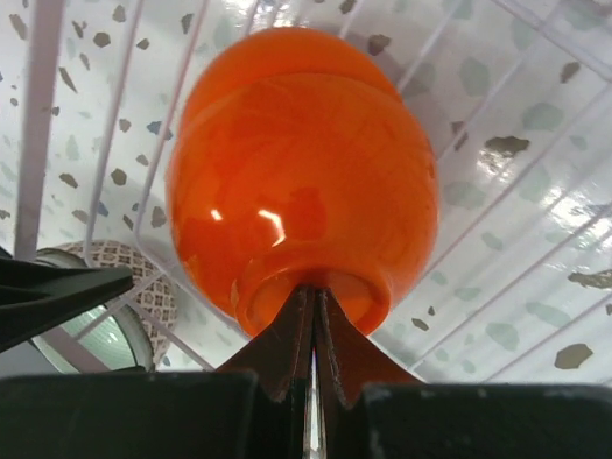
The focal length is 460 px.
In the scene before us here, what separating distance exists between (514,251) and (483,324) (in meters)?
0.05

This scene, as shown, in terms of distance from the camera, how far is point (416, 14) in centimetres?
19.1

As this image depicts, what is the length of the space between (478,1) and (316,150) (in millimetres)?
97

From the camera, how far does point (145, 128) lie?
0.957ft

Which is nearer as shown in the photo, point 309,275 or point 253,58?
point 309,275

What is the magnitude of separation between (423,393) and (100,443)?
0.075 ft

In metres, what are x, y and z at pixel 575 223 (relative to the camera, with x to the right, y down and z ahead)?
(0.118, -0.003, 0.197)

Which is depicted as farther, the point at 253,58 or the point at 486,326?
the point at 486,326

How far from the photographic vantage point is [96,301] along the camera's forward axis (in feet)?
0.61

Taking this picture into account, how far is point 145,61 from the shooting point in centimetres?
26.9

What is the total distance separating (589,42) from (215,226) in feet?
0.50

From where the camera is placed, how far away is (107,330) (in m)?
0.29

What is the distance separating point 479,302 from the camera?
236 mm

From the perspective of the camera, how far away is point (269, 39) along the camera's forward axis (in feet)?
0.59

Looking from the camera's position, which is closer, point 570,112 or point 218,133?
point 218,133

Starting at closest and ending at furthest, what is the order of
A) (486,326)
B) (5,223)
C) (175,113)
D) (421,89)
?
(421,89) → (486,326) → (175,113) → (5,223)

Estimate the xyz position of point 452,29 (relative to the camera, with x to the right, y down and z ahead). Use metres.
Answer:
(0.060, -0.082, 0.187)

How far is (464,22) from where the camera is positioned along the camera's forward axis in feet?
0.60

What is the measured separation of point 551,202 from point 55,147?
0.33 metres

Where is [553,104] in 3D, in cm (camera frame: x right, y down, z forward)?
(9.9, -5.0, 18.1)

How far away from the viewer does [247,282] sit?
0.15m

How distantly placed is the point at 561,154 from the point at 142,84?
22.9 centimetres

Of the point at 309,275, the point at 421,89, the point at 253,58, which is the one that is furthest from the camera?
the point at 421,89
